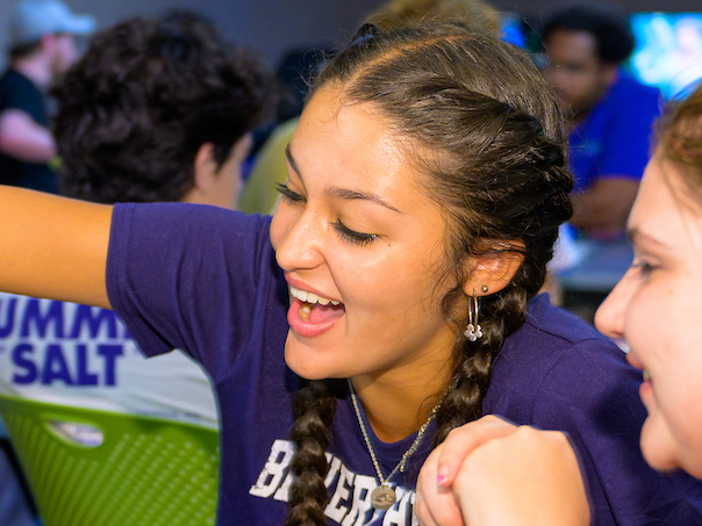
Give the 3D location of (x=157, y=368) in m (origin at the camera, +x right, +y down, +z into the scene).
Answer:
(-0.32, 0.18, 2.01)

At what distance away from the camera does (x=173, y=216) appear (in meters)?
1.39

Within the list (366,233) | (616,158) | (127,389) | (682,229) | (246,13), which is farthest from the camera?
(246,13)

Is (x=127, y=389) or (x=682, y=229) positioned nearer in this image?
(x=682, y=229)

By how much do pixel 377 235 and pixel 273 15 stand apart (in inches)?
258

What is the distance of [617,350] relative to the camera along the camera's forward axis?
50.1 inches

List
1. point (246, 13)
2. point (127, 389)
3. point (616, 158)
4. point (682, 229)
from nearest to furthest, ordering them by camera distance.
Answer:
point (682, 229)
point (127, 389)
point (616, 158)
point (246, 13)

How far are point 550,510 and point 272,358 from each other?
0.56 m

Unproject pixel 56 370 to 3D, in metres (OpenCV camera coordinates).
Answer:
(-0.50, 0.18, 2.07)

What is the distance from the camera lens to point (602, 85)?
15.6 feet

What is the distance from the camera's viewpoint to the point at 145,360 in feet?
6.70

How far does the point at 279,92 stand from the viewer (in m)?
2.49

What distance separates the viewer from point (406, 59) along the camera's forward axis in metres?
1.26

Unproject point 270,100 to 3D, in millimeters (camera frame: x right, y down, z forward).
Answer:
(-158, -317, 2407)

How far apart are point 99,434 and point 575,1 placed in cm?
357

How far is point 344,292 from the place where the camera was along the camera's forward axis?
3.97ft

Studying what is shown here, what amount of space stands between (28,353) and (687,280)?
4.91 feet

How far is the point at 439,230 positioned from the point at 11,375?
1.10m

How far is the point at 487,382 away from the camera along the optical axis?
128cm

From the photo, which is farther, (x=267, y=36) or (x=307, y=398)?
(x=267, y=36)

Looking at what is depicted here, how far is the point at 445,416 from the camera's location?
1263 mm

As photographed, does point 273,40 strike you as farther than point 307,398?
Yes

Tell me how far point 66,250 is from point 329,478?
15.1 inches
